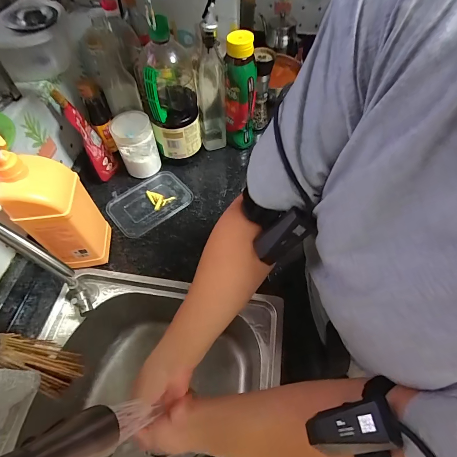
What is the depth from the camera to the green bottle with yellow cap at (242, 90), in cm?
65.0
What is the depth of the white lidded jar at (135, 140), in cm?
64.8
